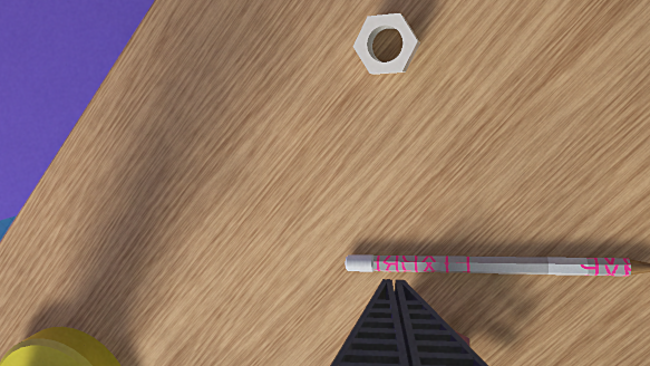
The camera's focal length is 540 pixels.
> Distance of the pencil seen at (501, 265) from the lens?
10.1 inches or so.
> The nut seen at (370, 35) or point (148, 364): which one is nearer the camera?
The nut seen at (370, 35), by the look of it.
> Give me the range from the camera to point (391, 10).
That's 10.1 inches.
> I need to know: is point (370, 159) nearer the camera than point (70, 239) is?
yes
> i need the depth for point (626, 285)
It's 9.9 inches away.
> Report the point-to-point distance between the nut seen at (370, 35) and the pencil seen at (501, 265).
I get 4.9 inches.
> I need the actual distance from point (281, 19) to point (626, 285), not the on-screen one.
Roughly 8.1 inches.
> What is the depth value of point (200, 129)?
Approximately 11.6 inches.
